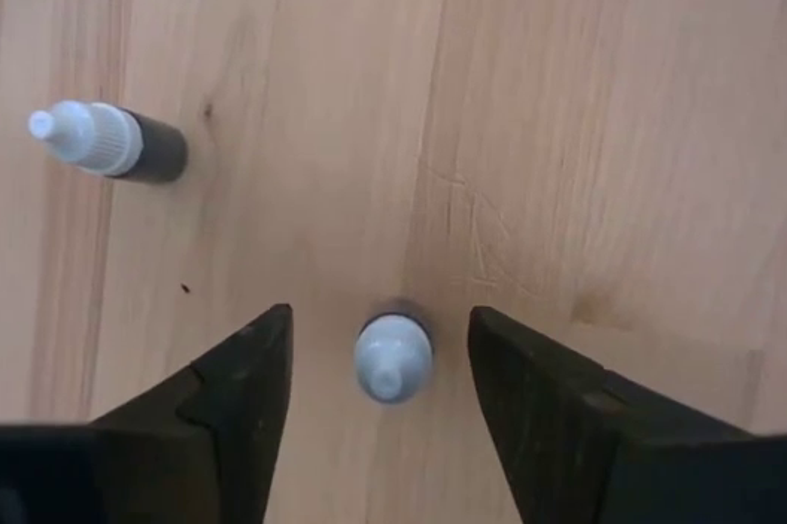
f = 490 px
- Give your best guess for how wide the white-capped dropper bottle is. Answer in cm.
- 1.7 centimeters
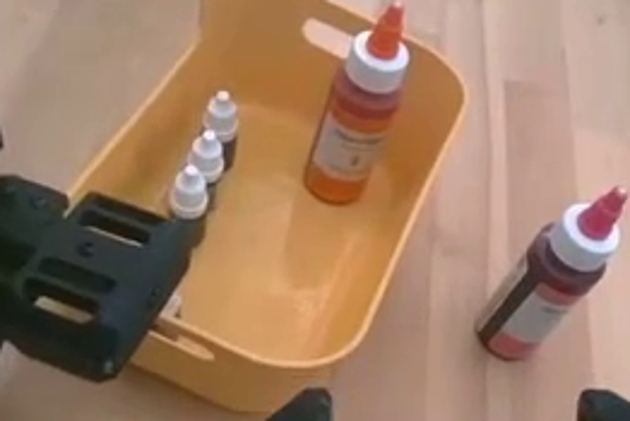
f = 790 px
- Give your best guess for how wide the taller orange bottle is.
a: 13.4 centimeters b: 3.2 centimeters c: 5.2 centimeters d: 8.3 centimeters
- b
